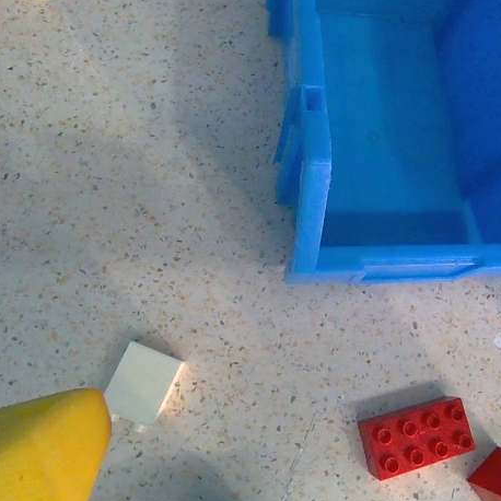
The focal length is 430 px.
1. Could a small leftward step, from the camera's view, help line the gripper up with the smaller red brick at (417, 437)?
no
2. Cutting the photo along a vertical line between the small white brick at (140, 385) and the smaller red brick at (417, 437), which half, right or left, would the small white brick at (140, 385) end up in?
left
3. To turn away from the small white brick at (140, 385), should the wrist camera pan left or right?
right
